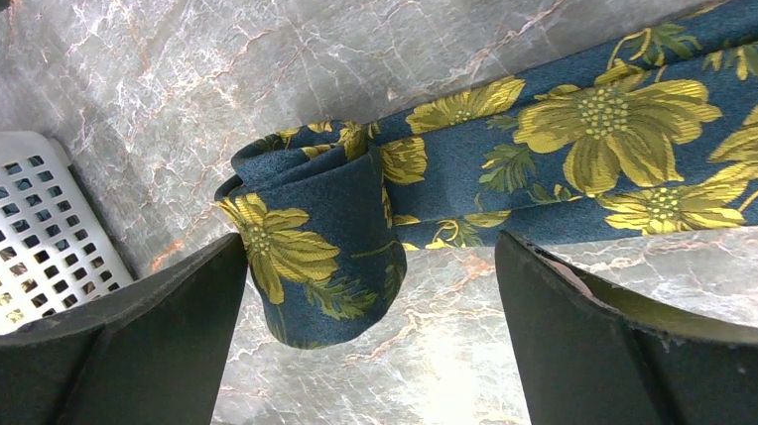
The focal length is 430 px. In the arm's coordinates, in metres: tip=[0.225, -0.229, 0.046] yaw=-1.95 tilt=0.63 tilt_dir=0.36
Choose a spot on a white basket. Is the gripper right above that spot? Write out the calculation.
White basket: pixel (33, 261)
Where the gripper would land: (369, 242)
Offset right in the picture ≈ -0.206 m
Offset up in the picture ≈ -0.058 m
Picture right, in the arm's axes = (cos(yaw), sin(yaw)) = (cos(-1.95), sin(-1.95)) = (-0.370, -0.929)
Picture up, in the arm's axes = (-sin(yaw), cos(yaw)) = (0.929, -0.370)
Move = offset right × picture right + offset up × picture up = -0.206 × (-0.370, -0.929) + (-0.058) × (0.929, -0.370) = (0.022, 0.213) m
New position = tip + move = (0.225, -0.229) + (0.022, 0.213) = (0.247, -0.016) m
Length of the move = √(0.022² + 0.213²) = 0.214 m
Lined up (within 0.02 m)? 0.214 ≥ 0.02, so no
